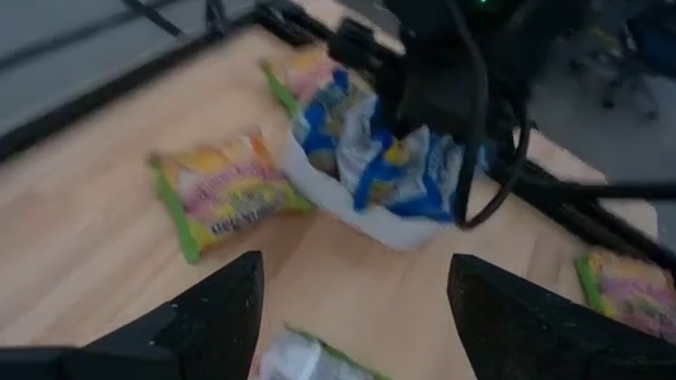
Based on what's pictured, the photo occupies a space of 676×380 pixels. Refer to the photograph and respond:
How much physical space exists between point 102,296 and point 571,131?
2849 millimetres

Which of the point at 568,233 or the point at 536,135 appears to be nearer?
the point at 568,233

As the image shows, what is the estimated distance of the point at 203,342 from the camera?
6.4 cm

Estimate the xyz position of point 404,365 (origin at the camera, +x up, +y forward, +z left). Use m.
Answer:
(-0.174, 0.404, -0.066)

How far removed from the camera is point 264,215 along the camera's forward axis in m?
0.43

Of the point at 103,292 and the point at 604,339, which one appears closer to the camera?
the point at 604,339

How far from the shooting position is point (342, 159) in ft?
1.44

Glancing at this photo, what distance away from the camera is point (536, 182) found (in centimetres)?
60.5

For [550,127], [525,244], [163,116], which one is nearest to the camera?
[163,116]

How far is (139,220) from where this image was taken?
1.303 feet

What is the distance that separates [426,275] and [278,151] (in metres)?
0.23

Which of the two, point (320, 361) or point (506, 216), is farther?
point (506, 216)

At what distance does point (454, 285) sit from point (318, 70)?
509mm

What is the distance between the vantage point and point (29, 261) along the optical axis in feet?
1.12

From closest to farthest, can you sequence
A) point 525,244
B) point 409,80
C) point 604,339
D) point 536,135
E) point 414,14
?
point 604,339 → point 414,14 → point 409,80 → point 525,244 → point 536,135

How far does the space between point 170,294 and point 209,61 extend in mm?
340

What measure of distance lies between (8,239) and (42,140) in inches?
4.56

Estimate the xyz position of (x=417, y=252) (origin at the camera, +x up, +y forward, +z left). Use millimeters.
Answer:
(-74, 494, -94)

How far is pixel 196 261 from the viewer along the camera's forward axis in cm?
39.3

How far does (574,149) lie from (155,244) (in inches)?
105.05

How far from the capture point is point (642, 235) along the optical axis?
2.052 feet

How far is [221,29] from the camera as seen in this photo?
0.60 m

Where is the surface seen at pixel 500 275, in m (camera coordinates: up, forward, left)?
(-0.018, 0.090, -0.035)
